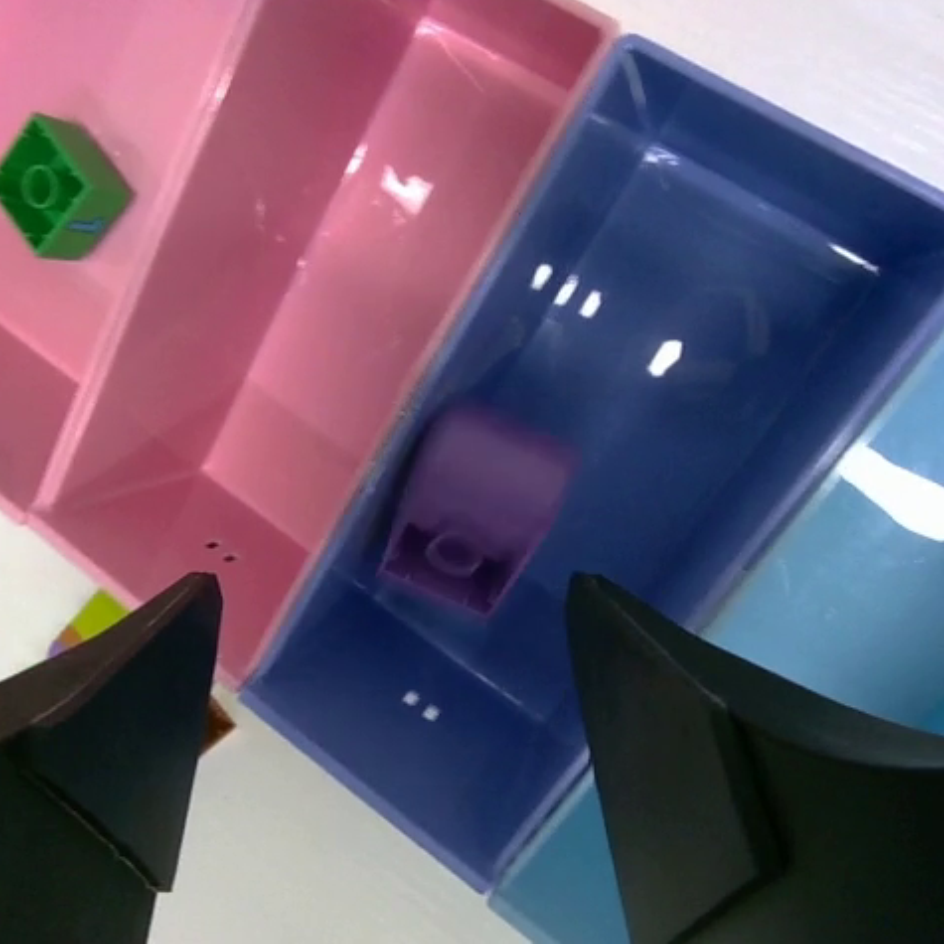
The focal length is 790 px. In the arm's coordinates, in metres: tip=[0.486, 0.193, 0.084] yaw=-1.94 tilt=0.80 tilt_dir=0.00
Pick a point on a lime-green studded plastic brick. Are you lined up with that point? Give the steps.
Lime-green studded plastic brick: pixel (58, 187)
Spot straight below the gripper: (469, 535)
Error right in the image ~ -0.137 m
Error up in the image ~ 0.100 m
Image right, in the arm's axes = (cos(yaw), sin(yaw)) = (cos(-1.94), sin(-1.94)) = (-0.361, -0.933)
Image up, in the arm's axes = (-sin(yaw), cos(yaw)) = (0.933, -0.361)
Move = error right * image right + error up * image up = -0.137 * (-0.361, -0.933) + 0.100 * (0.933, -0.361) = (0.143, 0.092) m
Target = tip + move = (0.486, 0.193) + (0.143, 0.092) = (0.629, 0.285) m
Length of the move = sqrt(0.143**2 + 0.092**2) = 0.170 m
Lined up (within 0.02 m)? 0.170 >= 0.02, so no
